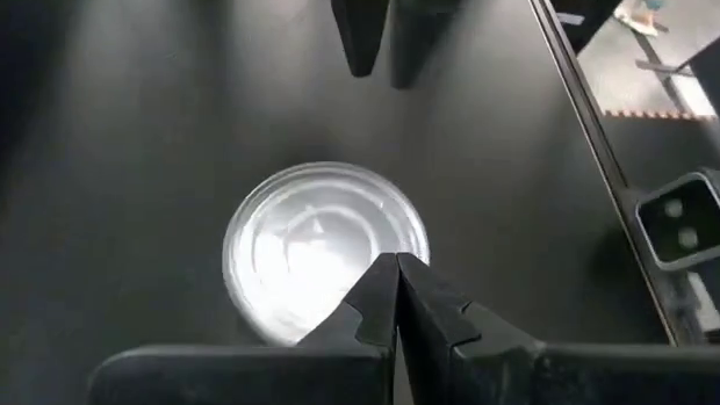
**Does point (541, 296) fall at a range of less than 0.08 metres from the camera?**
no

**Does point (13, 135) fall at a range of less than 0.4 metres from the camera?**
yes

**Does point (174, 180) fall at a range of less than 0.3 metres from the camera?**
yes

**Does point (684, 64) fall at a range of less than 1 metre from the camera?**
no

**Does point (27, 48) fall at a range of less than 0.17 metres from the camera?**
no

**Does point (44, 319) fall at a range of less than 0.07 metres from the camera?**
no

